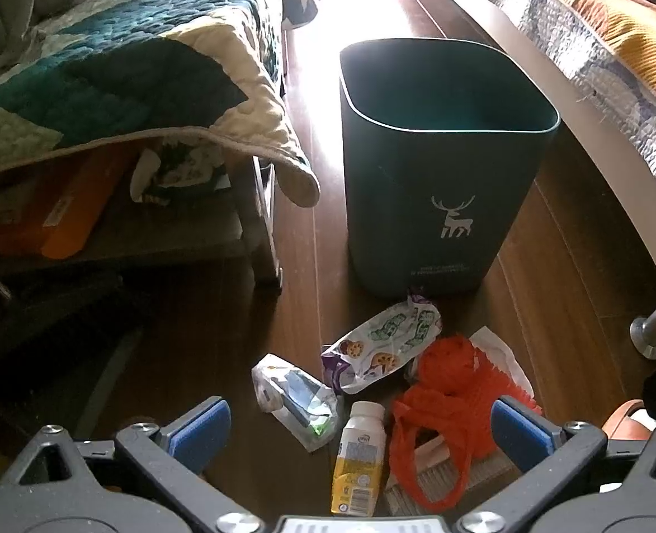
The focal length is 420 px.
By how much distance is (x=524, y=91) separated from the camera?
416mm

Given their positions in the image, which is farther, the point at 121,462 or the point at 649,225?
the point at 649,225

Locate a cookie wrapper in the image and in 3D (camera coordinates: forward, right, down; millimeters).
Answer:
[385,348], at (493, 68, 97)

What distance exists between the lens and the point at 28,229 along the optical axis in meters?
0.459

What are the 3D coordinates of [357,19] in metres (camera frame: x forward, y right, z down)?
(1.225, 0.081, -0.826)

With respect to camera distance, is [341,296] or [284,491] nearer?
[284,491]

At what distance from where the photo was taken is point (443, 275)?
0.510 meters

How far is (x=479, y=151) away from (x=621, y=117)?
26.5 cm

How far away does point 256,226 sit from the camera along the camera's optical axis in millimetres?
481

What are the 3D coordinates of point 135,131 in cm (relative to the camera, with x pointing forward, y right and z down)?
(33.3, -17.2, -12.1)

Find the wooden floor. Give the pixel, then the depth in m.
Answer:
(550,264), 0.589 m

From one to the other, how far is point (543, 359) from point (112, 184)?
2.110 feet

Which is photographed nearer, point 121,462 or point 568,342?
point 121,462

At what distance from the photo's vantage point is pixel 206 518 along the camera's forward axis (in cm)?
5.9

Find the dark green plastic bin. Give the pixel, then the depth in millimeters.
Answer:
(438,174), 369 millimeters

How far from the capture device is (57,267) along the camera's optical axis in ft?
1.576

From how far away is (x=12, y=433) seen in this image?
42.8 centimetres

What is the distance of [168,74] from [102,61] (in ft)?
0.214

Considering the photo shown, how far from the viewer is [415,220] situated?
16.63 inches

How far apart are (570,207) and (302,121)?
0.550 meters
